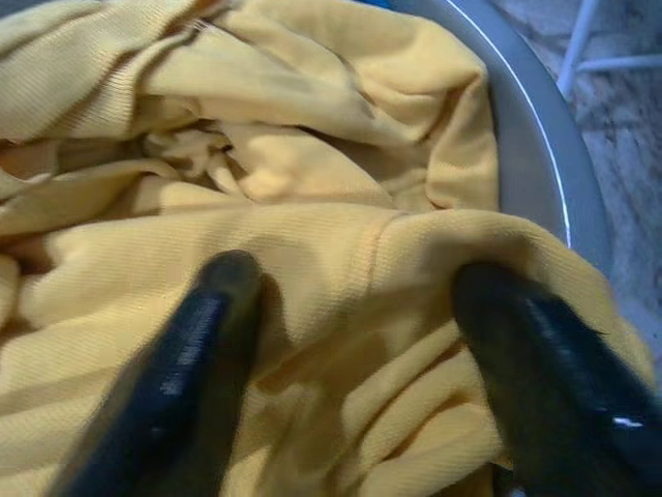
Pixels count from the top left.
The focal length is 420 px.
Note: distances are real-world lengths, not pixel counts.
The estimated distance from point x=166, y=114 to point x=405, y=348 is 10.5 cm.
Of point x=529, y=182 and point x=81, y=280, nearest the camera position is point x=81, y=280.
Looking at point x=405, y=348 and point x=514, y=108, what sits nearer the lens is point x=405, y=348.
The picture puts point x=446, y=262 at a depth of 9.5 cm.
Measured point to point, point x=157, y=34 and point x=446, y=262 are 11.2 cm apart.
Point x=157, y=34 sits 13.0 cm from the camera.
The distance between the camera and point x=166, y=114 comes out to 13.6 cm.
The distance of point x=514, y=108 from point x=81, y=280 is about 14.3 cm.
